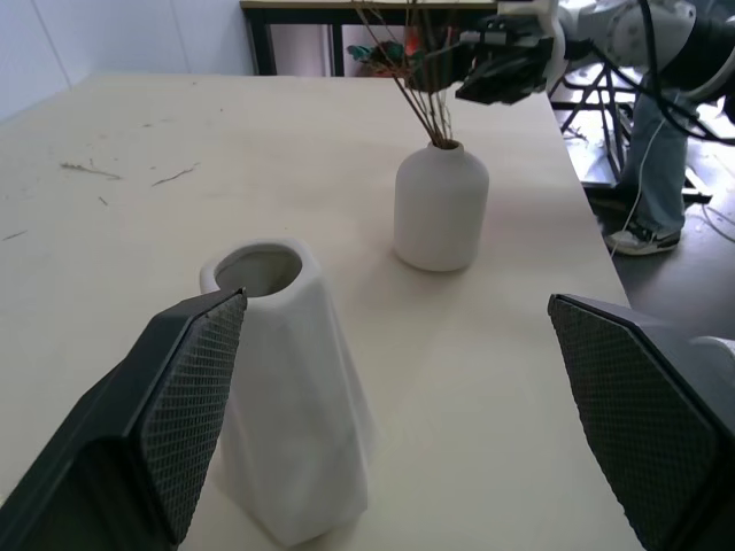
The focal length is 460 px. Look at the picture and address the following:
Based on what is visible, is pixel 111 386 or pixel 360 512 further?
pixel 360 512

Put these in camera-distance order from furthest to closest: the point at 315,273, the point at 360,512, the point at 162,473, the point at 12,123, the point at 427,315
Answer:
the point at 12,123
the point at 427,315
the point at 360,512
the point at 315,273
the point at 162,473

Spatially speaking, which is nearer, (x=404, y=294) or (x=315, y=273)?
(x=315, y=273)

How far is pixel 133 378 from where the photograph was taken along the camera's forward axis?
64 mm

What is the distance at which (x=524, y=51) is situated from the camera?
1.067 ft

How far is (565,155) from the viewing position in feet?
1.65

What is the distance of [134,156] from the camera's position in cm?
54.3

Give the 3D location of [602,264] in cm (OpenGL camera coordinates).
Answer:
(18.5, 1.0, -35.5)

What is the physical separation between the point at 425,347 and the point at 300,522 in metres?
0.14

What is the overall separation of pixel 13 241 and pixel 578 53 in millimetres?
533

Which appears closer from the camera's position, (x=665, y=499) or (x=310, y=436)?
(x=665, y=499)

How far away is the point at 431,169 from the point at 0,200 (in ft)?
1.52

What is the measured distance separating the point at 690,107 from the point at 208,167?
0.49 metres

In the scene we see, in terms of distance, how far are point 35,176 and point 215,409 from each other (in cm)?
57.7

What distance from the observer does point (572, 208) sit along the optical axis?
41.4 cm

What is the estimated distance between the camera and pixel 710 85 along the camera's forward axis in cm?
37.1

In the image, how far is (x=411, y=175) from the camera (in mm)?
314

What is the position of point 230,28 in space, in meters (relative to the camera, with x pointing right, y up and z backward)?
(-0.313, 0.570, -1.025)

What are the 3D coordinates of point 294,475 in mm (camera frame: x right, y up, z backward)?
(-30, -81, -183)

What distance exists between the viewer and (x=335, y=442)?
178mm

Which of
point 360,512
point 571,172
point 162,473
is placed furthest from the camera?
point 571,172

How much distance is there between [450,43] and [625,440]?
0.998 feet

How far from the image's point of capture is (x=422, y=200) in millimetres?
315
